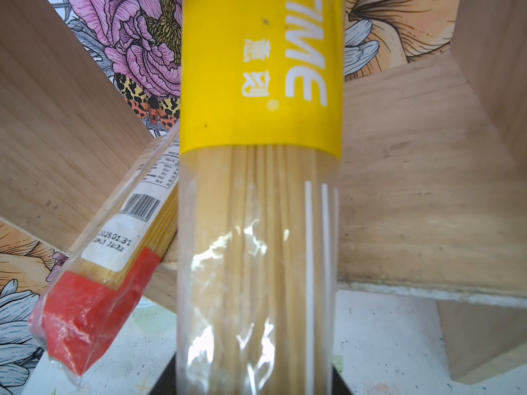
Report the distance the yellow Pastatime pack at (263,58) lies ahead of the fingertips along the gripper's heading. -> About 1.0 inches along the axis.
What's the horizontal offset of the yellow Pastatime pack at (263,58) from the tool tip in this view? -> Looks like 0.2 inches to the right.
